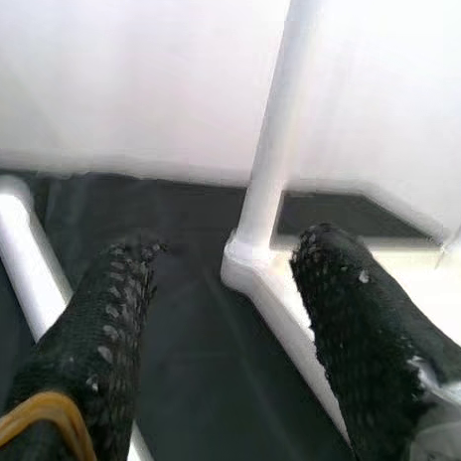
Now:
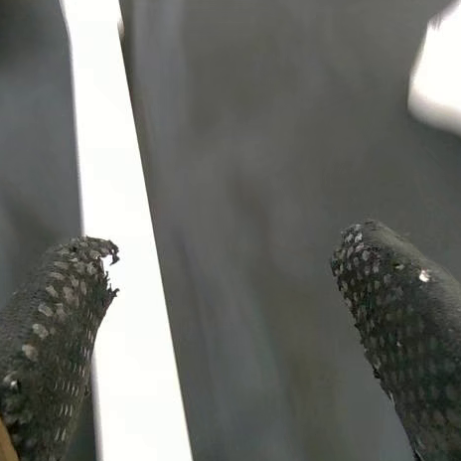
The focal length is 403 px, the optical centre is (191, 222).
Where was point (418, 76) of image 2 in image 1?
[228, 258]
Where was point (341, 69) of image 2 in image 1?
[194, 248]
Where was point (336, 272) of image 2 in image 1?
on the gripper
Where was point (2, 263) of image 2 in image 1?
out of view
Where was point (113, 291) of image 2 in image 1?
on the gripper
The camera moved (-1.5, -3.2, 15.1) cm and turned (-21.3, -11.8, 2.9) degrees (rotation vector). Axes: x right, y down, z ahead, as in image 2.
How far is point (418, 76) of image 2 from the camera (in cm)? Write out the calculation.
Same point in image 1: (228, 258)
Lens distortion: small
Without the rotation = (228, 258) rotated by (21.3, 11.8, -2.9) degrees = (317, 98)
Shift in x = 317 − 418 = -101 px
Pixels from centre = 317 − 191 = 126 px
Depth = (focal length × move right − pixels from centre × move ahead) ÷ shift = (403 × (-1.5) − 126 × 15.1) ÷ (-101) = (-604.5 − 1902.6) ÷ (-101) = -2507.1 ÷ (-101) = 24.8 cm
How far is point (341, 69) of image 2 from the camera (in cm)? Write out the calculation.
Same point in image 1: (194, 248)
Lens distortion: small
Without the rotation = (194, 248) rotated by (21.3, 11.8, -2.9) degrees = (279, 90)
Shift in x = 279 − 341 = -62 px
Pixels from centre = 279 − 191 = 88 px
Depth = (focal length × move right − pixels from centre × move ahead) ÷ shift = (403 × (-1.5) − 88 × 15.1) ÷ (-62) = (-604.5 − 1328.8) ÷ (-62) = -1933.3 ÷ (-62) = 31.2 cm
